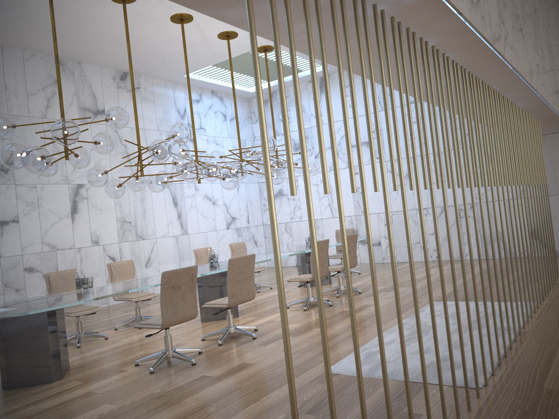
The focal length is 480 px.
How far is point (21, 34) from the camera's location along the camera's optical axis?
8.27m

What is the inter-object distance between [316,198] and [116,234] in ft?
17.7

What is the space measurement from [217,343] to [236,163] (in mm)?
2716

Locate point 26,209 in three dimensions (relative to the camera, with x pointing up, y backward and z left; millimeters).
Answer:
(5, -8661, 4527)

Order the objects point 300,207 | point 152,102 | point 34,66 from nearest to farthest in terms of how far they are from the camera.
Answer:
point 34,66
point 152,102
point 300,207

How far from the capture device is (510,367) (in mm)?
3879

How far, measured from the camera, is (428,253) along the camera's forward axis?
11.4 metres

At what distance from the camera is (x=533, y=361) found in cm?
395

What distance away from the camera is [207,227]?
12.3 m

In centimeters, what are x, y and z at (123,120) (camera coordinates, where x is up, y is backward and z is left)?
(109, -591, 190)

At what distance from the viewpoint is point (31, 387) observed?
479 cm

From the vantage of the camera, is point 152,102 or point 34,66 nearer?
point 34,66

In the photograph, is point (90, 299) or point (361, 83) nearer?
point (90, 299)

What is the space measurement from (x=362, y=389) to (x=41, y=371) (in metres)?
4.04

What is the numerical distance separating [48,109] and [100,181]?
3794 millimetres

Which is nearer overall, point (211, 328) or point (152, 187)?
point (211, 328)

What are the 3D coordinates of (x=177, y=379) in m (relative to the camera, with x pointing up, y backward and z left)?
(-1.59, -4.51, 0.95)

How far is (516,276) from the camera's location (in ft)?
26.5

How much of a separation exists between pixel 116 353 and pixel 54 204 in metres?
4.40

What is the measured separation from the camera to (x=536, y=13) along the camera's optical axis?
20.4 ft

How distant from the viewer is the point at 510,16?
4.41 meters

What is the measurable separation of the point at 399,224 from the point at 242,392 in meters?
8.53

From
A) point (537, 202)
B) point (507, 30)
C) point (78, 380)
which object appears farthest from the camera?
point (537, 202)
